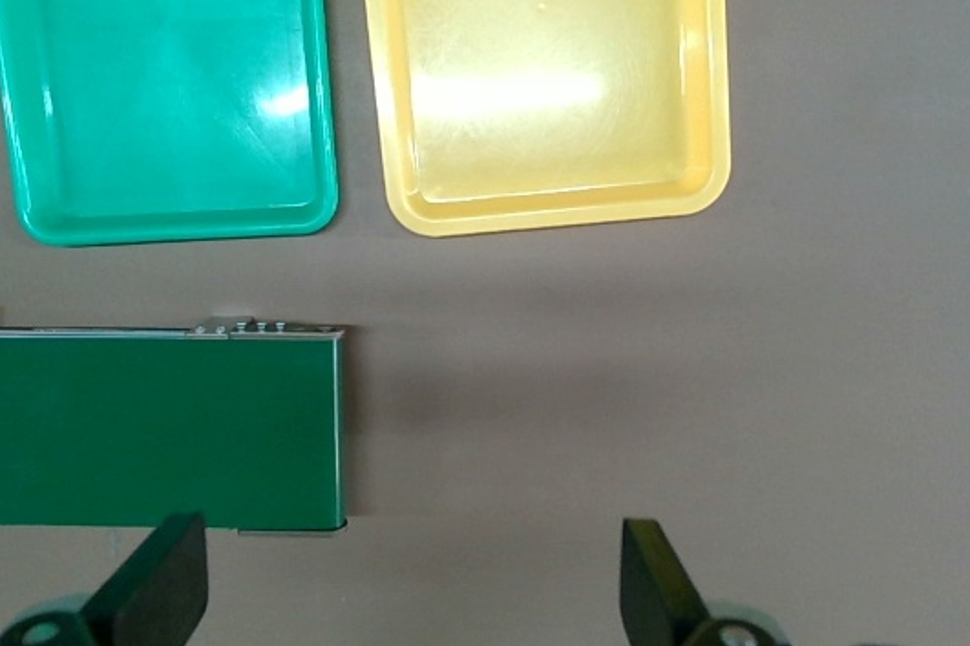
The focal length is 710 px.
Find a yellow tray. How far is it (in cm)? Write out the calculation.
Pixel: (545, 2)
Edge pixels: (371, 37), (723, 24)
Size in the image = sqrt((723 - 371)^2 + (37 - 24)^2) = 352 px
Actual size: about 26.4 cm
Distance = focal length * actual size / size in the image = 710 * 26.4 / 352 = 53.2 cm
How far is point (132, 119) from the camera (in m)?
0.562
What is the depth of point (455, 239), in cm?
57.4
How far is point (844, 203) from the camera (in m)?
0.568
